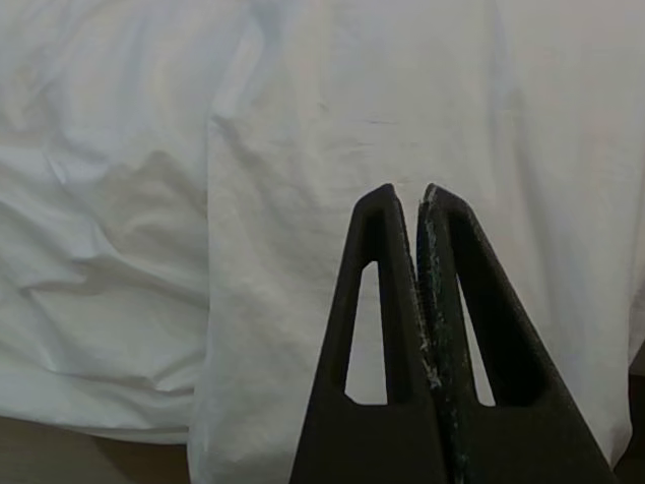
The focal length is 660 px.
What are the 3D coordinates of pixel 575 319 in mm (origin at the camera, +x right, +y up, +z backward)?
(168, -51, -422)

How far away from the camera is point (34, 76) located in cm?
56.2

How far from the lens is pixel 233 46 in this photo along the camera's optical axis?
54.1 centimetres

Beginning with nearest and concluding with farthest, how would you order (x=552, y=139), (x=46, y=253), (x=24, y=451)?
(x=552, y=139)
(x=46, y=253)
(x=24, y=451)

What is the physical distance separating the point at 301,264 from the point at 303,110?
10.9 centimetres

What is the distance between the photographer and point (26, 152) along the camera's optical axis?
0.540 m

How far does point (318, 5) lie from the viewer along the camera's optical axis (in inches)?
19.67

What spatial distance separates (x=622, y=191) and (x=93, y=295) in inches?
15.81

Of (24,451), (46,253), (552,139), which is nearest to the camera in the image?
(552,139)

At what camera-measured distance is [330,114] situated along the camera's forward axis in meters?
0.463

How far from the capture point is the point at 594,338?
16.36 inches

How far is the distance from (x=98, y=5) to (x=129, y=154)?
170 mm

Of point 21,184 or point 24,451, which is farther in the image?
point 24,451

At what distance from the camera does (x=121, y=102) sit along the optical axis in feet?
1.739

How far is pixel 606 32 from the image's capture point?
1.533 feet

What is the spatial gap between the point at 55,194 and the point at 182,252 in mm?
107

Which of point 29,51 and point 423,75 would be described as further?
point 29,51

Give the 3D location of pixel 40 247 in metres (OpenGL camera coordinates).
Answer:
(-0.218, -0.004, -0.525)

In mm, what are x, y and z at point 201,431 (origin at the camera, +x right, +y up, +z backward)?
(-89, -142, -502)

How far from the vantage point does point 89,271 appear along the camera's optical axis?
0.524 m

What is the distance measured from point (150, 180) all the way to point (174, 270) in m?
0.073

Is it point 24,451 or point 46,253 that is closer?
point 46,253

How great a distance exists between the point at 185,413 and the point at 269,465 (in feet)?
0.319
